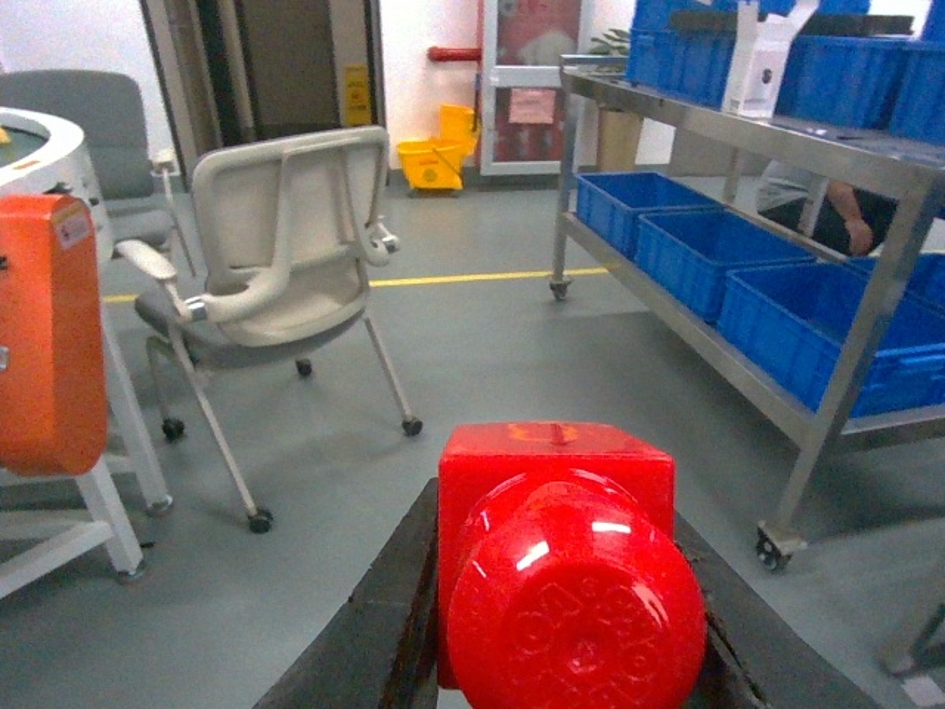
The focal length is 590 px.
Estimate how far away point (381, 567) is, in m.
0.073
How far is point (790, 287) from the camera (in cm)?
154.1
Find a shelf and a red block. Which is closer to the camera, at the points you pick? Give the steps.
Shelf: pixel (739, 142), depth ≈ 132.5 cm
Red block: pixel (561, 553), depth ≈ 6.1 cm
Comparison: 6.1 < 132.5
Closer to the camera: red block
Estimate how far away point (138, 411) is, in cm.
135.8
